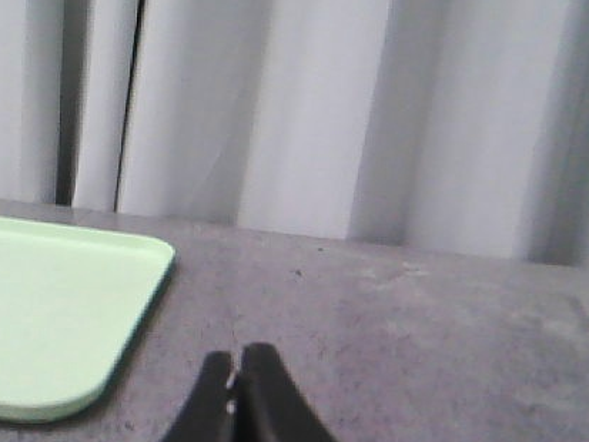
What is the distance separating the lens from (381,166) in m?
0.675

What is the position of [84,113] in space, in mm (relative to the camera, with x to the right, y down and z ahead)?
(-201, -103, 658)

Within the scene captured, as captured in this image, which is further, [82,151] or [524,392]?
[82,151]

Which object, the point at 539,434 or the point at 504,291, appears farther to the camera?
the point at 504,291

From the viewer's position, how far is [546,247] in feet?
2.335

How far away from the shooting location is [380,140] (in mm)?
664

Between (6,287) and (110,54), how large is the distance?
267mm

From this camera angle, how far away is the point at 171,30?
24.76 inches

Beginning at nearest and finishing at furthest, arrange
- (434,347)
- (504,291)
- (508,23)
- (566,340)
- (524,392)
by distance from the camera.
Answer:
(524,392), (434,347), (566,340), (504,291), (508,23)

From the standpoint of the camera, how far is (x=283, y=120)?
66.3cm

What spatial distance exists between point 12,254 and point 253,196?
9.71 inches

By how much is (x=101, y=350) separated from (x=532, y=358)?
276mm

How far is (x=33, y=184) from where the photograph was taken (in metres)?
0.677

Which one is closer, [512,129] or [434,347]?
[434,347]

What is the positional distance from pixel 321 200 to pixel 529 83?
8.33 inches

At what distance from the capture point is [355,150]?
0.660 metres

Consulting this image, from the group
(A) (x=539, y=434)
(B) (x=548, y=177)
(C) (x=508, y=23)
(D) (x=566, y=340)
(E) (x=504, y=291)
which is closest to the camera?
(A) (x=539, y=434)

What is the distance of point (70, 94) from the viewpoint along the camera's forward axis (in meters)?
0.674

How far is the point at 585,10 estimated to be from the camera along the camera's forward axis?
63.5cm

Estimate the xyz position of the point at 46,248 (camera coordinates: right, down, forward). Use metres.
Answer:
(-0.198, 0.022, 0.547)

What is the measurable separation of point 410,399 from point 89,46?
0.438m

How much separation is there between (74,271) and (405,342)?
24.2 cm

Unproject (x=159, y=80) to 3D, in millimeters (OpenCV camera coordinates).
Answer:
(-126, -131, 642)
